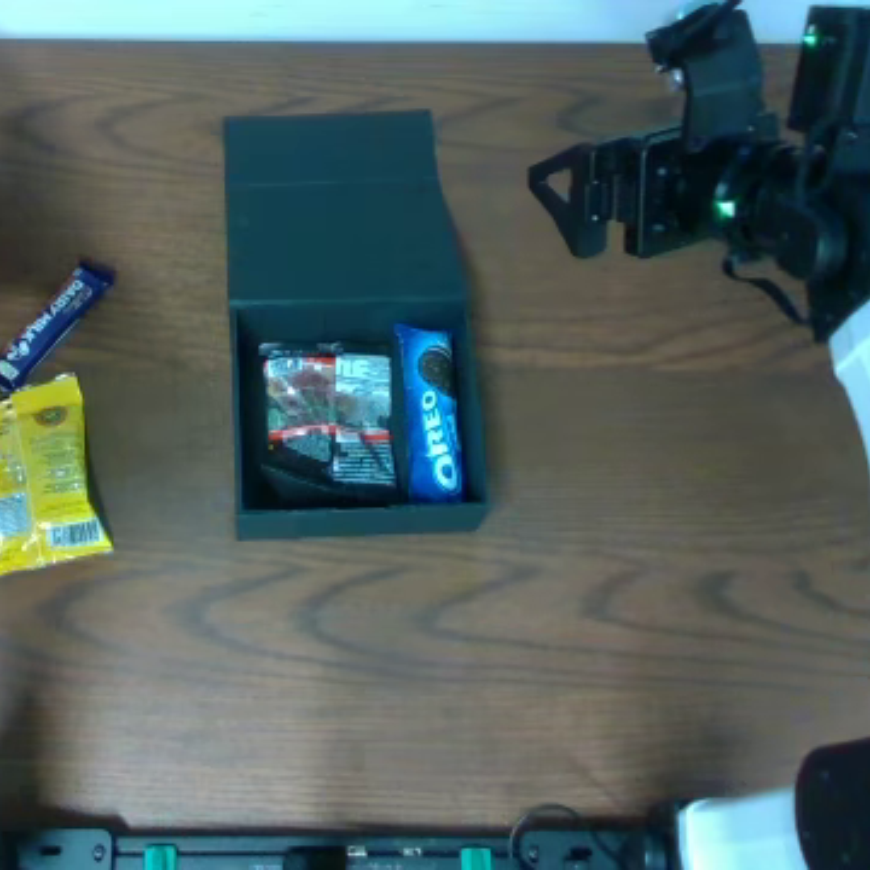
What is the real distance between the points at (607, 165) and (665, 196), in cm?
3.7
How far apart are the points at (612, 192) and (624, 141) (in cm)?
2.9
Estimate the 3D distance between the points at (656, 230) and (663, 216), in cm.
0.9
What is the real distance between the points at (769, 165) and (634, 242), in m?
0.082
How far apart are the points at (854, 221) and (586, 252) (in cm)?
18.2
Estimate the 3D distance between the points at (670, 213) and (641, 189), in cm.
2.9
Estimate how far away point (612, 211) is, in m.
0.632
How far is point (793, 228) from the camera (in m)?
0.506
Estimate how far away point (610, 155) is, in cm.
61.6
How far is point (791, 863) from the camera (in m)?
0.546
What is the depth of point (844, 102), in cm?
51.7
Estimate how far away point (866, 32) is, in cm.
49.8
